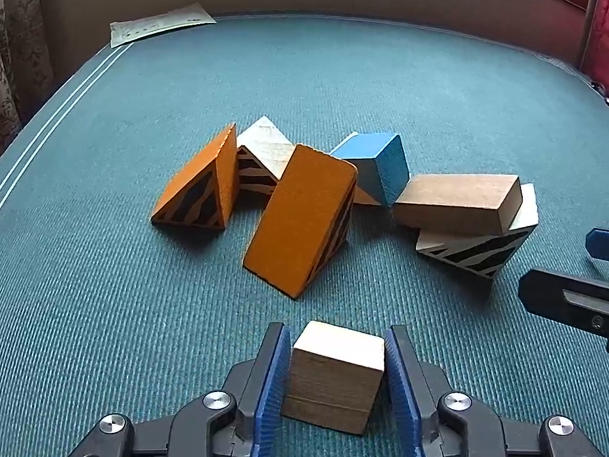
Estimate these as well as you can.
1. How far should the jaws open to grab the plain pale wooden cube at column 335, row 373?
Around 1in across.
